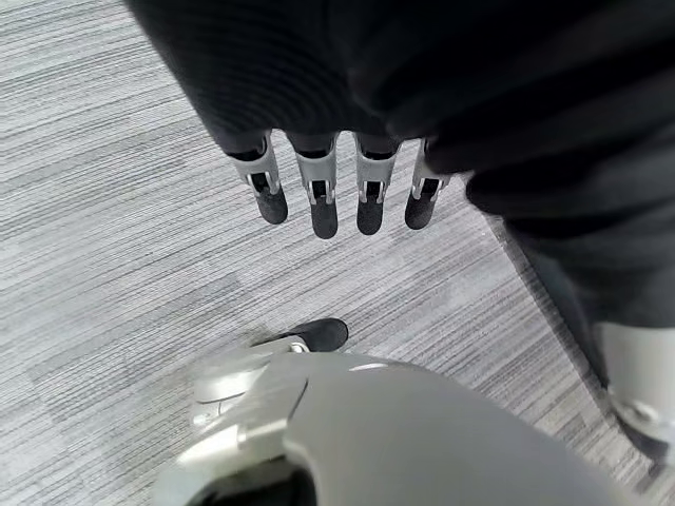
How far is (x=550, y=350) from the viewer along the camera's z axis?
64.0 centimetres

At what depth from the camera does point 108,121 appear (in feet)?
1.79

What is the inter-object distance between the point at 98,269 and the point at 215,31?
565mm

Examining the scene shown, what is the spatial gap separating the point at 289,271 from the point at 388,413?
470 millimetres

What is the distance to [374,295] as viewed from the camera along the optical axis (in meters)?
0.59

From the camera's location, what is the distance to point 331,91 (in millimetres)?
73

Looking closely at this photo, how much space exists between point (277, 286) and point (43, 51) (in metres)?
0.55

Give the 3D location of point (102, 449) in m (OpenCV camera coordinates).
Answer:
(-0.342, 0.252, 0.467)

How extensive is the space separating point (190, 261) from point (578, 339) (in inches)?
28.67

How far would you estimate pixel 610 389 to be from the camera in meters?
0.10

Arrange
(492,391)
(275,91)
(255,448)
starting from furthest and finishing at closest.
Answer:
(492,391)
(255,448)
(275,91)

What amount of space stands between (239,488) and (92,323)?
19.38 inches

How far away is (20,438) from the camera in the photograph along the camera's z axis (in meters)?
0.45

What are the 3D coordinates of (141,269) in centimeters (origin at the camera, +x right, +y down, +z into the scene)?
(-31.6, -0.4, 51.7)

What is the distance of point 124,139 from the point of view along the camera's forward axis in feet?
1.79

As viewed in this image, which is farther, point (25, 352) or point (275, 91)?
point (25, 352)

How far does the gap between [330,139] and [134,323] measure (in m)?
0.51

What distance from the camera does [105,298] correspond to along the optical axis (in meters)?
0.50

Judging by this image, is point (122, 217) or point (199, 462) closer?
point (199, 462)

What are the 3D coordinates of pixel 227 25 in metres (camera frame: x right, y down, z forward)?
(-0.021, -0.045, 0.060)

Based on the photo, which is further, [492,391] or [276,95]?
[492,391]

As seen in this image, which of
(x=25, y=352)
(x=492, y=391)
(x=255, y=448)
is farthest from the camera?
(x=492, y=391)

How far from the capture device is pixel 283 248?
57.5 centimetres
